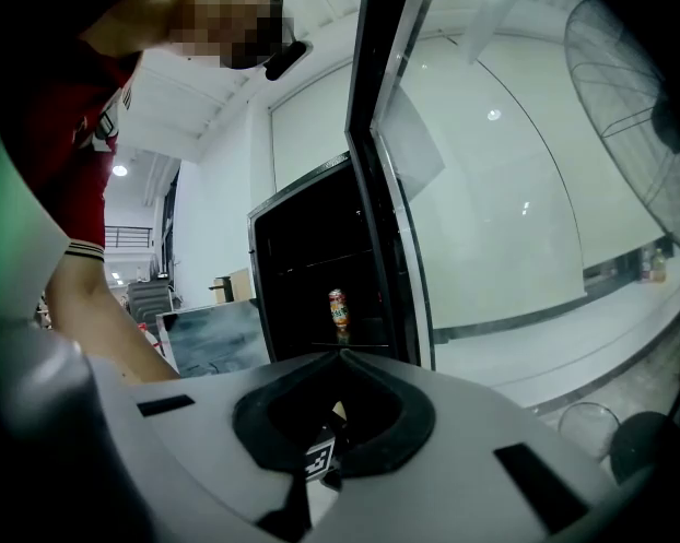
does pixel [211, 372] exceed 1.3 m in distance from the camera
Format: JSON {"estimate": false}
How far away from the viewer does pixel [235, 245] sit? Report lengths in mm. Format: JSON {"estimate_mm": 1119}
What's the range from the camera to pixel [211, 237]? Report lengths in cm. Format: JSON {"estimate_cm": 132.5}
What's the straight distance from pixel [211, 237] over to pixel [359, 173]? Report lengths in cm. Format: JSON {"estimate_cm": 169.6}
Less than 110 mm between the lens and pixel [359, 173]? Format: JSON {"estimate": false}
